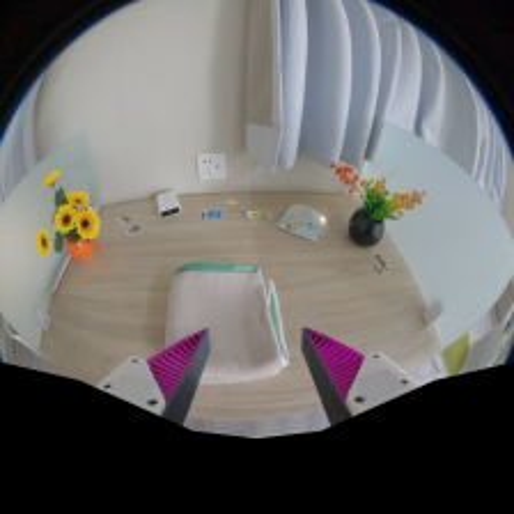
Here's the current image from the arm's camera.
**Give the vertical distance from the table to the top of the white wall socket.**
around 0.126 m

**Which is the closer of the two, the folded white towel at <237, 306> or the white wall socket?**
the folded white towel

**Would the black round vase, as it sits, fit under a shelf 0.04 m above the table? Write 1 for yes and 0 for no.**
0

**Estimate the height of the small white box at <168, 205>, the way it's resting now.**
around 0.027 m

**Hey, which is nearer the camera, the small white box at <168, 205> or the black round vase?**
the black round vase

